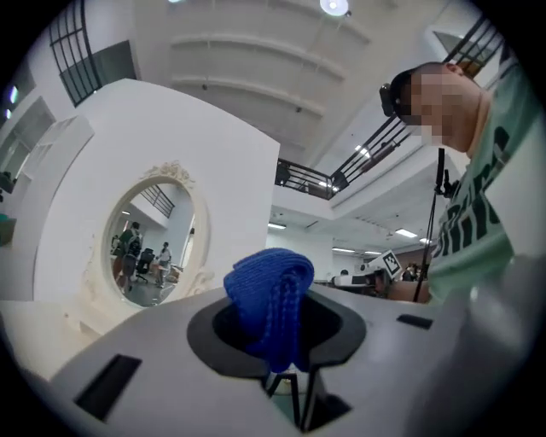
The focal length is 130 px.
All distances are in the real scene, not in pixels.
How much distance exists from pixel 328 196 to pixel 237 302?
3.446 metres

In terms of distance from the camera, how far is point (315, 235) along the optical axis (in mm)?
4127

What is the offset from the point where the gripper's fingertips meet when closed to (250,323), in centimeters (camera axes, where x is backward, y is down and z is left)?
(3.8, 1.7, 2.3)

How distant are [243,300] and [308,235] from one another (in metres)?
4.168

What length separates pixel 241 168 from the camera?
71.0 cm

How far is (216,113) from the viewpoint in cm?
83.2

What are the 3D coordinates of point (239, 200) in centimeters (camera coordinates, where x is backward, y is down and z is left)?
(-63.9, -9.3, 17.1)

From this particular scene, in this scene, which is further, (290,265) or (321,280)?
(321,280)

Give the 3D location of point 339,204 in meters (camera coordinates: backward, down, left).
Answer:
(-2.665, -0.312, -1.471)

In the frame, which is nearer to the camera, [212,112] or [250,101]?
[212,112]

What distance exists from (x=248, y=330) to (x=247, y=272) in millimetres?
44

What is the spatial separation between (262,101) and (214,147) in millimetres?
4443

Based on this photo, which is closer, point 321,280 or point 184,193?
point 184,193

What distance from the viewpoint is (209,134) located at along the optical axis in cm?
73.4

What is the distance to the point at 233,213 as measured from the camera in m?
0.604

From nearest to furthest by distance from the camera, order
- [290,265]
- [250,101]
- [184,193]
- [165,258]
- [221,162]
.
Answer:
[290,265]
[165,258]
[184,193]
[221,162]
[250,101]

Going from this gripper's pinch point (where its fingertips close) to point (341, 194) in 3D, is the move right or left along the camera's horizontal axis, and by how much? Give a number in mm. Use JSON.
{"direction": "right", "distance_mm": 1477}

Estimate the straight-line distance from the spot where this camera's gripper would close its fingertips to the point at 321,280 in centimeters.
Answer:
425.3

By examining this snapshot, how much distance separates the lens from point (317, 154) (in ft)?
13.892

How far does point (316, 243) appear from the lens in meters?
4.054

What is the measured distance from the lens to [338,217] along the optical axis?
2.678 metres

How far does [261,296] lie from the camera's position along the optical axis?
0.245 ft

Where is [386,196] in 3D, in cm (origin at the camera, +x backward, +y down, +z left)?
(-173.4, -36.6, -191.7)

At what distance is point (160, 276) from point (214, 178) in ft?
1.740

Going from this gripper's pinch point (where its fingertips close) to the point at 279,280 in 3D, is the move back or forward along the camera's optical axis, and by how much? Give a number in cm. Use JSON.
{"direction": "back", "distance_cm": 3.2}

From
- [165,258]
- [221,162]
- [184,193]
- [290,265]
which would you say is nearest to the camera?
[290,265]

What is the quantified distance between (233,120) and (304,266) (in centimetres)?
115.4
